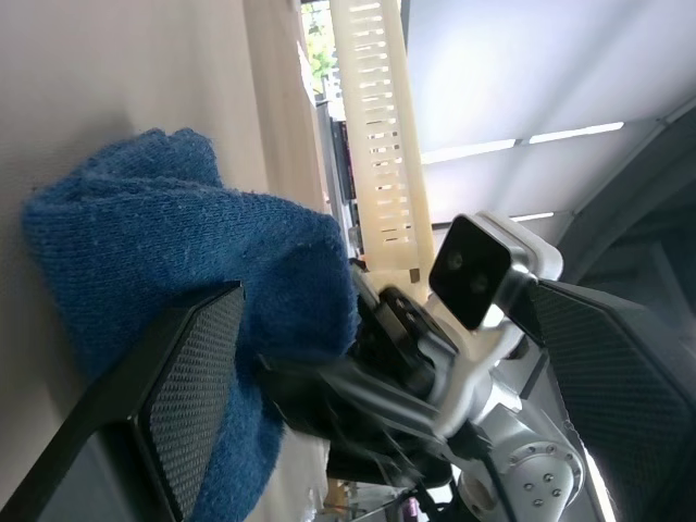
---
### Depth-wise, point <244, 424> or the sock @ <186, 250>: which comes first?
sock @ <186, 250>

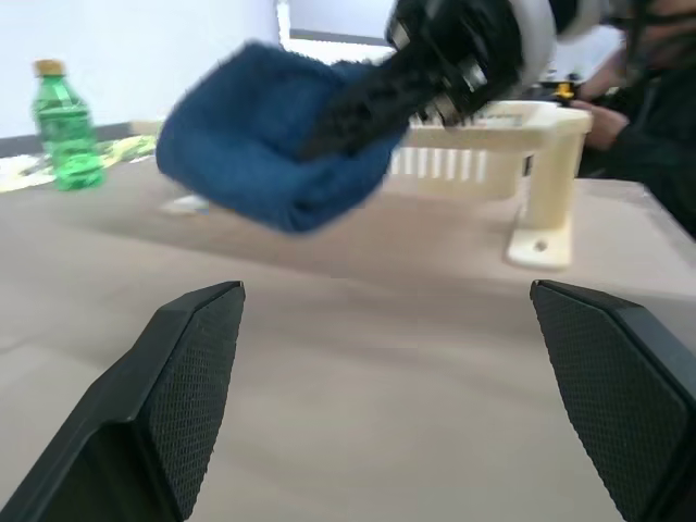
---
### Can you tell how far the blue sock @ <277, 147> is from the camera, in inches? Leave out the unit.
7.4

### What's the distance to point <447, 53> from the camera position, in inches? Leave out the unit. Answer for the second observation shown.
7.2

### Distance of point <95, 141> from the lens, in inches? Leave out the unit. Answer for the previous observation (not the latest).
3.9

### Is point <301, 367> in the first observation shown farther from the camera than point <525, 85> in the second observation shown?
no

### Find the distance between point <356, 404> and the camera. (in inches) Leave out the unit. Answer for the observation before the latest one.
5.1

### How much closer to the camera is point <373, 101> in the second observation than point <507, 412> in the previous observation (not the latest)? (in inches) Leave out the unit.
1.6

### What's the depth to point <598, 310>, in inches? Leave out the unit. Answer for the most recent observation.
3.0

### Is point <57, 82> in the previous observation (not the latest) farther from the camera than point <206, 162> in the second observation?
no

